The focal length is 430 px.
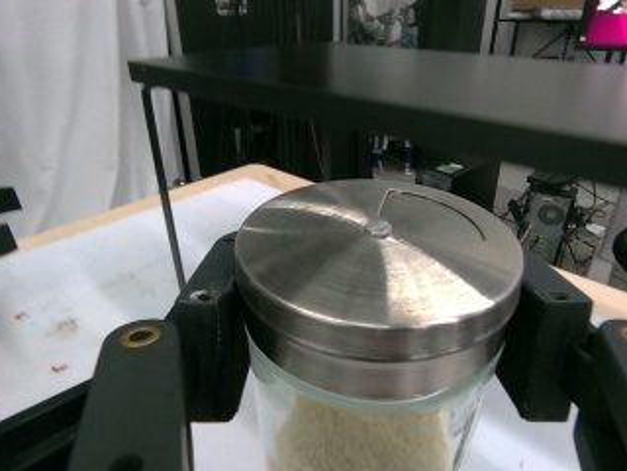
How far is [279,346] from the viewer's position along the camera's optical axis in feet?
0.233

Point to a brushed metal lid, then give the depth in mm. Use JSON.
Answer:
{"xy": [379, 260], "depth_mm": 76}

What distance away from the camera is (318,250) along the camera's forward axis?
79 mm

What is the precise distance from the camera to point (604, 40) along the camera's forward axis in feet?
4.161

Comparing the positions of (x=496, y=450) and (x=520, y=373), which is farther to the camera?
(x=496, y=450)

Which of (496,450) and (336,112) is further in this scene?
(496,450)

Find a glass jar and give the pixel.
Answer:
[369,432]

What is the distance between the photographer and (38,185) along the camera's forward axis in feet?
5.225

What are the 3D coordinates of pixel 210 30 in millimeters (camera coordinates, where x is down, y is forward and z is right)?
(-910, 1889, -456)

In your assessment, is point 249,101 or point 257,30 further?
point 257,30

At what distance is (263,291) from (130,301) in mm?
392

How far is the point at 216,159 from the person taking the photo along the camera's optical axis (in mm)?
2132

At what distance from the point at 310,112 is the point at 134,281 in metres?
0.323

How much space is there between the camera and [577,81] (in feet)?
0.730

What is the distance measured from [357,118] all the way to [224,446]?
22.5 cm

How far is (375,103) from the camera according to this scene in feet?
0.598

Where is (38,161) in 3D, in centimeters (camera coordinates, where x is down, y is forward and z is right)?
(-27.0, 157.2, -100.9)

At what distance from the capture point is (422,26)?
2.281 metres
